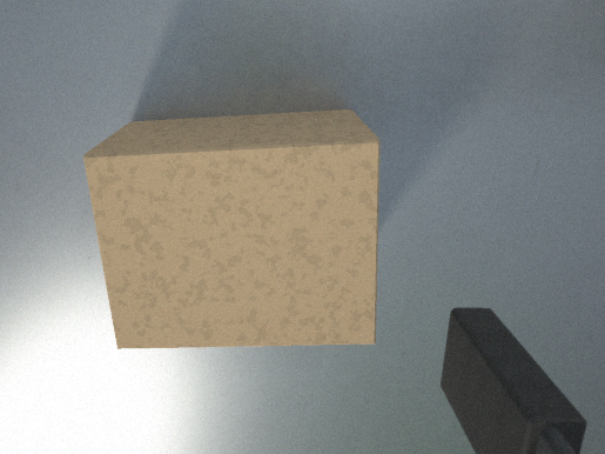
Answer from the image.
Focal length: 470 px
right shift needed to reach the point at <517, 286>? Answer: Yes.
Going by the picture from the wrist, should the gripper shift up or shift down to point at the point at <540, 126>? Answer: Move up in the image.
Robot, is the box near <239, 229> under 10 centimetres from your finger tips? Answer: Yes.
